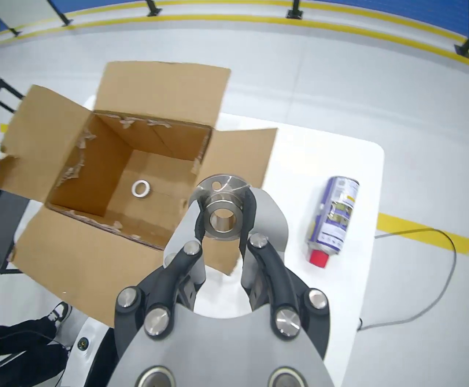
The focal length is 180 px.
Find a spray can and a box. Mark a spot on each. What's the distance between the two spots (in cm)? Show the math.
Spray can: pixel (331, 221), depth ≈ 35.4 cm
Box: pixel (95, 239), depth ≈ 29.3 cm
Difference in the image plane ≈ 42.8 cm
Depth difference = 35.4 - 29.3 = 6.1 cm
Straight-line distance = √(difference in the image plane² + depth difference²) = √(42.8² + 6.1²) = 43.2 cm
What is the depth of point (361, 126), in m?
1.161
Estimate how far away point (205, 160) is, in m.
0.317
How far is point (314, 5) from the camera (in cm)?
150.4
